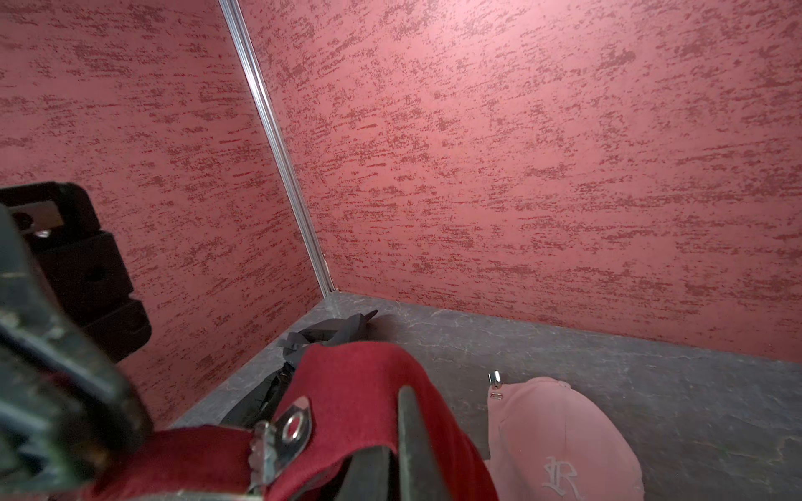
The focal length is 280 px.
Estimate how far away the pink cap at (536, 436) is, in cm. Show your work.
Physical size ~ 17.2 cm
Opposite edges: (488, 436), (622, 436)
Apparent size = 622 - 488 = 134 px
Distance from the camera = focal length * physical size / apparent size = 280 * 17.2 / 134 = 35.9 cm
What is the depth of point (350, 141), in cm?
73.0
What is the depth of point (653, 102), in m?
0.398
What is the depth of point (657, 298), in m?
0.492
